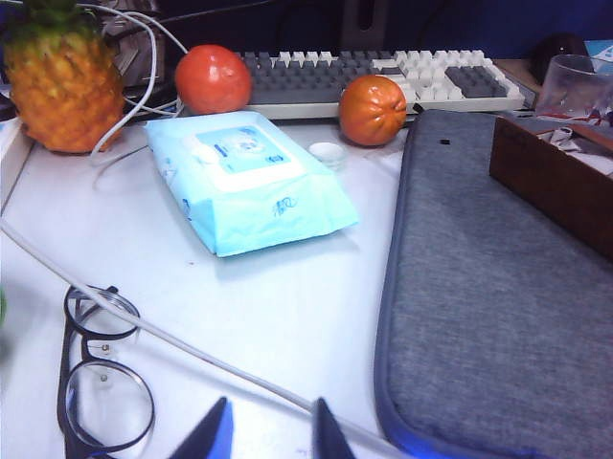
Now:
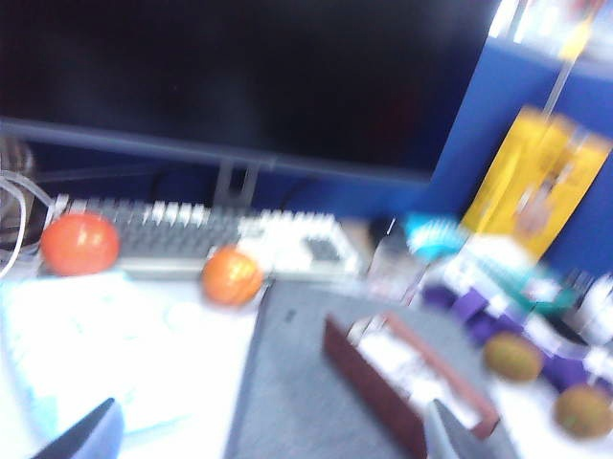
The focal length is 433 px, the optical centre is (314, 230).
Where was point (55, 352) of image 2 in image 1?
[204, 170]
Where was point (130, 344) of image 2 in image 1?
[275, 164]
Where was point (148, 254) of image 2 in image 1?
[281, 95]
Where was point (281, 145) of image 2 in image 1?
out of view
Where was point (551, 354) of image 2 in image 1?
out of view
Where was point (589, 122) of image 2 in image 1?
out of view
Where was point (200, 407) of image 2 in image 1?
[354, 228]
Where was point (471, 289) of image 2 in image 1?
out of view
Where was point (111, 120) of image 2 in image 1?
out of view
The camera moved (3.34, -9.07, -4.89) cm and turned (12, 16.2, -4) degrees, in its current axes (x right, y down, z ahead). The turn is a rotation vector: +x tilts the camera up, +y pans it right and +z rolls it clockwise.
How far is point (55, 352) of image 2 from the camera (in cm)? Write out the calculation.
In image 1: (204, 170)
Lens distortion: small
Without the rotation = (204, 170) rotated by (-12, -16.2, 4) degrees = (63, 247)
Shift in y = 247 - 352 = -105 px
Pixels from centre = 247 - 230 = 17 px
Depth = (focal length * move down - pixels from centre * move ahead) / shift = (433 * (-9.07) - 17 * (-4.89)) / (-105) = (-3927.31 - (-83.13)) / (-105) = -3844.18 / (-105) = 36.6 cm
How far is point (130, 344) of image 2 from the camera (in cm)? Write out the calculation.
In image 1: (275, 164)
Lens distortion: small
Without the rotation = (275, 164) rotated by (-12, -16.2, 4) degrees = (147, 247)
Shift in y = 247 - 344 = -97 px
Pixels from centre = 247 - 230 = 17 px
Depth = (focal length * move down - pixels from centre * move ahead) / shift = (433 * (-9.07) - 17 * (-4.89)) / (-97) = (-3927.31 - (-83.13)) / (-97) = -3844.18 / (-97) = 39.6 cm
